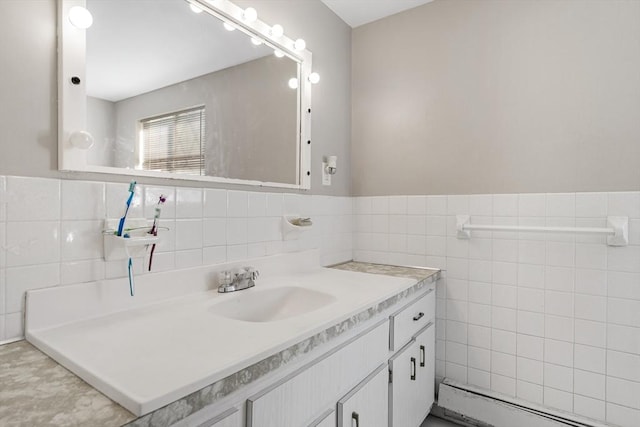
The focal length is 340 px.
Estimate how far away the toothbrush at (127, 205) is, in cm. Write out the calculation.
Edges: (134, 180), (118, 236)
Physical size parallel to the image plane ~ 17.8 cm
Size in pixels = sqrt((134 - 118)**2 + (236 - 180)**2) = 58 px
Depth = focal length * physical size / size in pixels = 340 * 17.8 / 58 = 104.3 cm
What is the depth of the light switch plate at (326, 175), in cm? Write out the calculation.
Edges: (325, 162), (325, 185)
Physical size parallel to the image plane ~ 13.9 cm
Size in pixels = 185 - 162 = 23 px
Depth = focal length * physical size / size in pixels = 340 * 13.9 / 23 = 205.5 cm
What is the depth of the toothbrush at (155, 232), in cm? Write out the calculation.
Edges: (164, 195), (148, 270)
Physical size parallel to the image plane ~ 25.7 cm
Size in pixels = sqrt((164 - 148)**2 + (270 - 195)**2) = 77 px
Depth = focal length * physical size / size in pixels = 340 * 25.7 / 77 = 113.5 cm
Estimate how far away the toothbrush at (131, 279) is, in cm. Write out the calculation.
Edges: (129, 258), (132, 296)
Physical size parallel to the image plane ~ 11.8 cm
Size in pixels = sqrt((132 - 129)**2 + (296 - 258)**2) = 38 px
Depth = focal length * physical size / size in pixels = 340 * 11.8 / 38 = 105.6 cm
